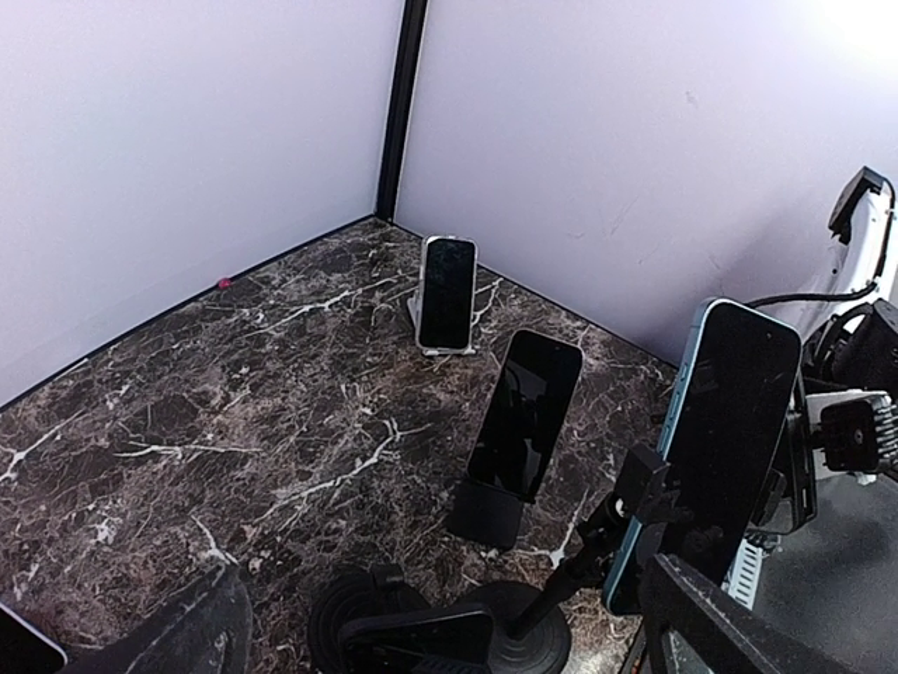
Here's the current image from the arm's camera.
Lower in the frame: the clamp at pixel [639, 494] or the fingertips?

The fingertips

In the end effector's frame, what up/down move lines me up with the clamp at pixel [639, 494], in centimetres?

Down: 4.1 centimetres

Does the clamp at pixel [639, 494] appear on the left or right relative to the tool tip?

Right

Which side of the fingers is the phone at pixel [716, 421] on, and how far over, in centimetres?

Right: 11.4 centimetres

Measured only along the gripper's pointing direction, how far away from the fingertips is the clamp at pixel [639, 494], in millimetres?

72 millimetres

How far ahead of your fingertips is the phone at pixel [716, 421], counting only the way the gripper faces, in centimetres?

8.5 centimetres

